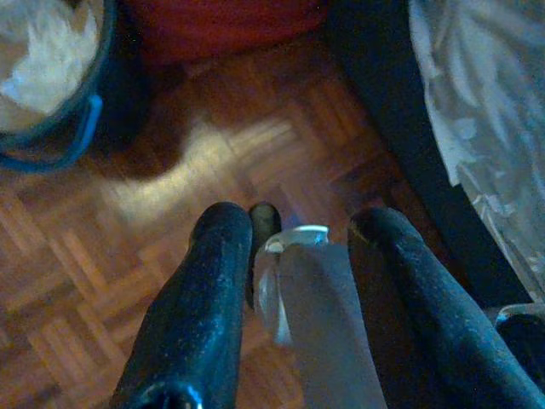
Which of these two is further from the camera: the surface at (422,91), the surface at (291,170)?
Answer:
The surface at (291,170) is the farther one.
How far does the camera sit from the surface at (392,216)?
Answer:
Approximately 9 centimetres.
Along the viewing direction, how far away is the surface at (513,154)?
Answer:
Roughly 39 centimetres.
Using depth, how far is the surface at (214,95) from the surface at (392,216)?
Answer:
That's roughly 60 centimetres.
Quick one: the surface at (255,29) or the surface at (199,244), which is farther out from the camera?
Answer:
The surface at (255,29) is the more distant one.
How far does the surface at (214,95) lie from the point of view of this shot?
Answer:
Roughly 64 centimetres from the viewpoint.
